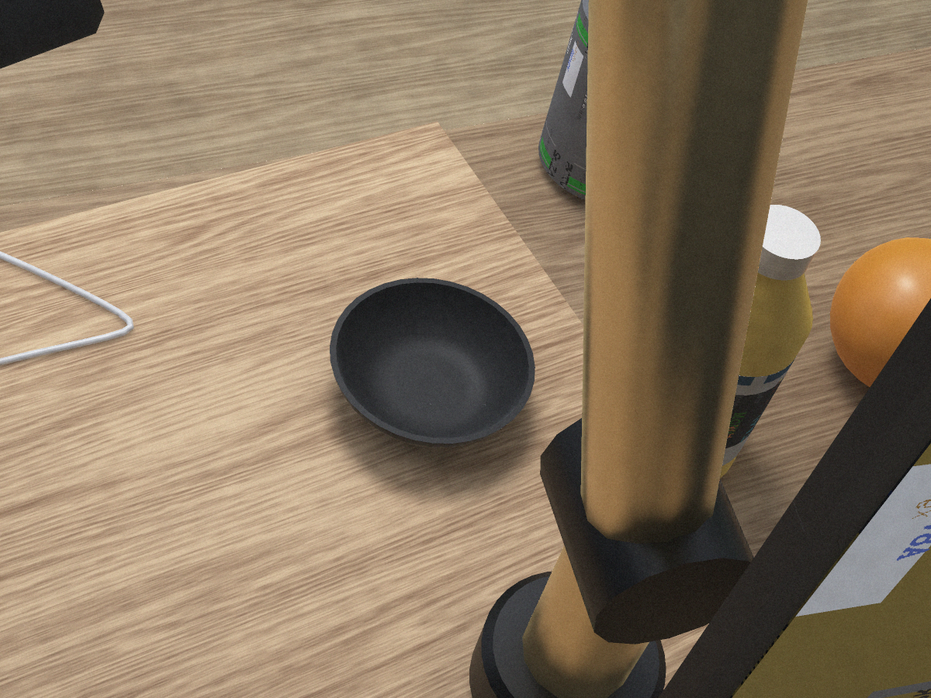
I want to know how far the bowl at [431, 362] is from the camera.
Answer: Roughly 67.3cm
Quick one: depth of pixel [664, 117]?
Answer: Roughly 28.6cm
At what distance from the camera does pixel [339, 285] appear?
Answer: Roughly 69.9cm
Give me the direct distance from the bowl at [431, 362] to pixel [776, 335].
Answer: Roughly 17.6cm
